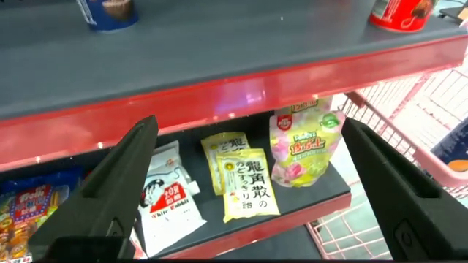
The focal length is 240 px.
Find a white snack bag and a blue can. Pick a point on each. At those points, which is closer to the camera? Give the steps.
White snack bag: at (171, 216), depth: about 53.6 cm
Blue can: at (111, 15), depth: about 29.8 cm
Compare the depths: 29.8 < 53.6
Closer: blue can
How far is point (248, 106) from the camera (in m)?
0.248
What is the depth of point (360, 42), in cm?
27.8
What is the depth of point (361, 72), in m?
0.274
